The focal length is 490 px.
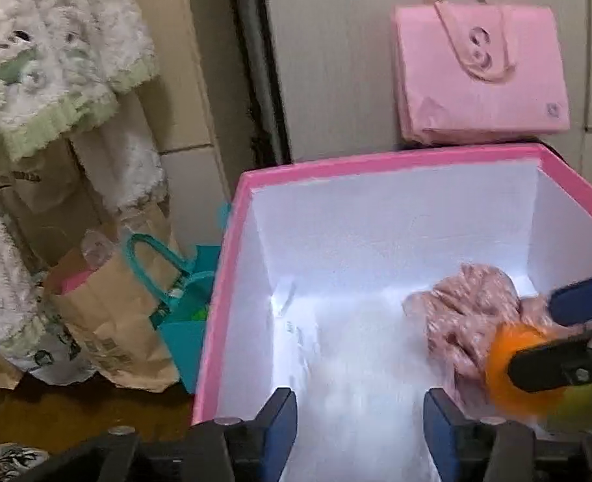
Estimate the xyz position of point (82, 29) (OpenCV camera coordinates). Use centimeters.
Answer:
(-40.8, -40.1, 79.2)

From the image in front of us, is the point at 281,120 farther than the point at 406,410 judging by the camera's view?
Yes

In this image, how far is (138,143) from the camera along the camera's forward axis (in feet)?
3.437

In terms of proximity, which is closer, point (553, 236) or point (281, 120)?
point (553, 236)

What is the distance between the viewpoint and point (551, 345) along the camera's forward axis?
15.4 cm

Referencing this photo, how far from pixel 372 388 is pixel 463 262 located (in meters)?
0.120

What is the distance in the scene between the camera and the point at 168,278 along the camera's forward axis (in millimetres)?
1013

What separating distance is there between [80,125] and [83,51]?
0.143 m

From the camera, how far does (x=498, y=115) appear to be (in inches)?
32.07

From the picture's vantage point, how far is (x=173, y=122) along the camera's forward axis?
109.2 cm

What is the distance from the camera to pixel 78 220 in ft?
3.811

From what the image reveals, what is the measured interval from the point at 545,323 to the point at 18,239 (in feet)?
4.253

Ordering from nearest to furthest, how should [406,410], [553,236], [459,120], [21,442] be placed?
[406,410] → [553,236] → [459,120] → [21,442]

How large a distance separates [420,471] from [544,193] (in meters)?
0.198

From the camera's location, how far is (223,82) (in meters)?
1.129

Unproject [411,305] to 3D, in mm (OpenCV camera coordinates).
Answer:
(68, 38, 283)

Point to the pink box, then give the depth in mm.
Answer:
(538,155), 293 mm

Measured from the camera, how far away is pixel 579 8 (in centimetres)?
83.4
